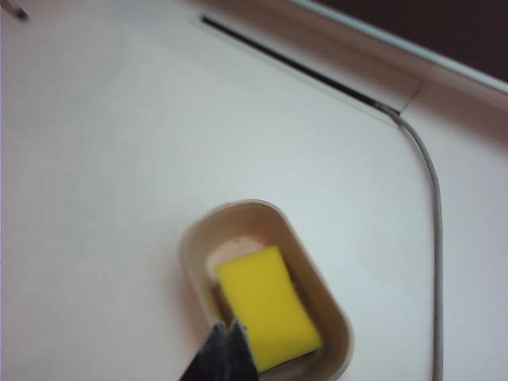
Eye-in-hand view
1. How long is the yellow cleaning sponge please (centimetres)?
10 cm
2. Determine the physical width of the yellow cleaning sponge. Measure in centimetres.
6 cm
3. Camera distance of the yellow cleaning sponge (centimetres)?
34 cm
